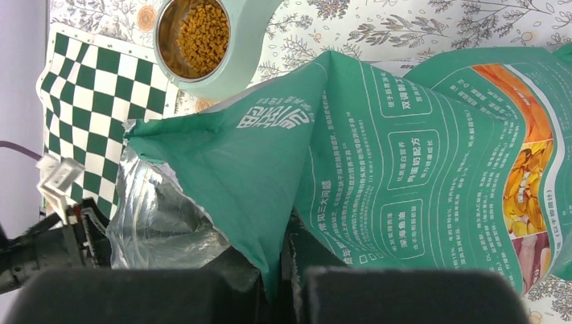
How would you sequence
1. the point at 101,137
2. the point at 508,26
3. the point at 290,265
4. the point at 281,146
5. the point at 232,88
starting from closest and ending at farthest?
the point at 290,265, the point at 281,146, the point at 508,26, the point at 232,88, the point at 101,137

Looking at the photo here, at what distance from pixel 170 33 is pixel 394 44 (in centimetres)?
30.3

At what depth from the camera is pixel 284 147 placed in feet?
0.40

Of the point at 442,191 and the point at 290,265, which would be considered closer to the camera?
the point at 290,265

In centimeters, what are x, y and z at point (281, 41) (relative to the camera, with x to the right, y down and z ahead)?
(-0.7, -16.0, 46.2)

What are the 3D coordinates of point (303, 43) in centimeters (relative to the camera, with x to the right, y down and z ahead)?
(2.3, -15.4, 45.0)

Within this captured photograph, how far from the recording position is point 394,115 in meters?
0.18

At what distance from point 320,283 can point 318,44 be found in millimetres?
441

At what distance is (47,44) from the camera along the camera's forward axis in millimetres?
703

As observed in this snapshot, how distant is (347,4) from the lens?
423 mm

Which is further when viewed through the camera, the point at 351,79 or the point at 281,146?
the point at 351,79

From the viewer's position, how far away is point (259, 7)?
438 millimetres

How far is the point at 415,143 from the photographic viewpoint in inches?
7.17

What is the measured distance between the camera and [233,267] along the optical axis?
78mm

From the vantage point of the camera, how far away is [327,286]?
33 mm

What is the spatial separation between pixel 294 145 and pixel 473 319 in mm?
96

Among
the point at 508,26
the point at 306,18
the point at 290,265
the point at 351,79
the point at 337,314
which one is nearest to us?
the point at 337,314

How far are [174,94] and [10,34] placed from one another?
0.41 meters

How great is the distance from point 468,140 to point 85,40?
648 millimetres

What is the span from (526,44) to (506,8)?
4.3 centimetres

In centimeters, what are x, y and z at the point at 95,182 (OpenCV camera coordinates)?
(-34.9, 3.8, 62.8)

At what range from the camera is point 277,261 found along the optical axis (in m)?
0.09

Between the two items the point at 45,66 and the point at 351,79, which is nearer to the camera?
the point at 351,79
